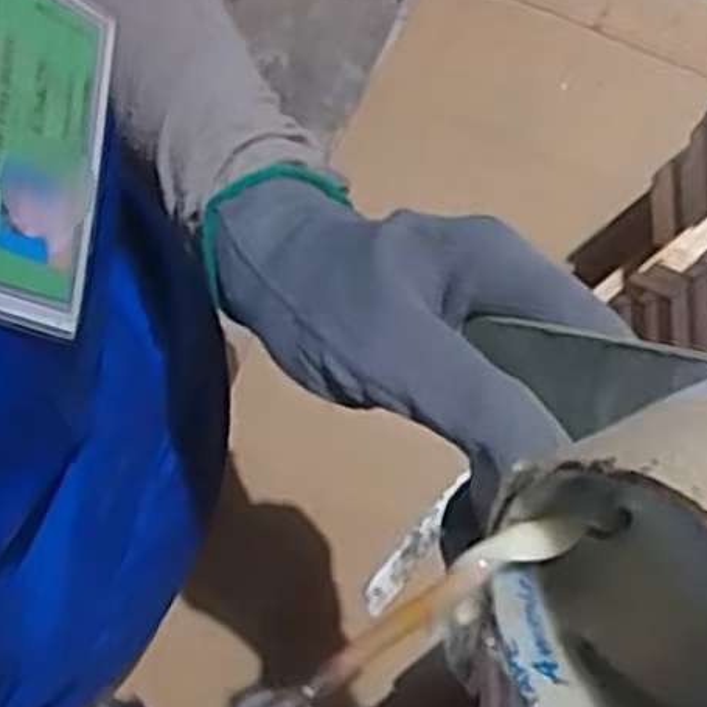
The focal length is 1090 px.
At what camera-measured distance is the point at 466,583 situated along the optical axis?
219mm

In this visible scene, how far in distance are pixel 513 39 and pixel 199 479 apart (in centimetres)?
37.0

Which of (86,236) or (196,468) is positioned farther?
(196,468)

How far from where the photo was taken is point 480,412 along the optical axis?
26.7cm

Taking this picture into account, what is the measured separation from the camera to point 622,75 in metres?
0.702

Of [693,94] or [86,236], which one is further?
[693,94]

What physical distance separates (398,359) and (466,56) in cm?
48.6

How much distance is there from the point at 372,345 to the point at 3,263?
9.9 centimetres

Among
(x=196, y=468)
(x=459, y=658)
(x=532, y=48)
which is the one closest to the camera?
(x=196, y=468)

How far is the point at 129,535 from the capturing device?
44.7 cm

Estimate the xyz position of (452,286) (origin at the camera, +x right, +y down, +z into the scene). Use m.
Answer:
(0.025, -0.017, 0.276)

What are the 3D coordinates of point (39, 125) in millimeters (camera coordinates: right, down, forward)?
(-86, -63, 294)

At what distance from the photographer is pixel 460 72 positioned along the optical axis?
71.7cm

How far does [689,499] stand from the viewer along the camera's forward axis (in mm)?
178

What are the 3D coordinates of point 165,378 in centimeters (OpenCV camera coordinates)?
(-8.2, 1.1, 47.4)

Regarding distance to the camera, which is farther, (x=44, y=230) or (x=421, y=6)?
(x=421, y=6)

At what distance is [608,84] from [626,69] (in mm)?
17

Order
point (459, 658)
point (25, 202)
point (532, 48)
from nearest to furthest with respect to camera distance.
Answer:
point (25, 202)
point (459, 658)
point (532, 48)

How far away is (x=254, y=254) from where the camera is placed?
1.015ft

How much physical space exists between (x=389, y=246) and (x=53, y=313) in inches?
3.74

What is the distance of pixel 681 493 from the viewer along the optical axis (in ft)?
0.588

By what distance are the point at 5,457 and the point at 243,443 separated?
0.333 m

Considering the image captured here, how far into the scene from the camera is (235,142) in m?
0.336
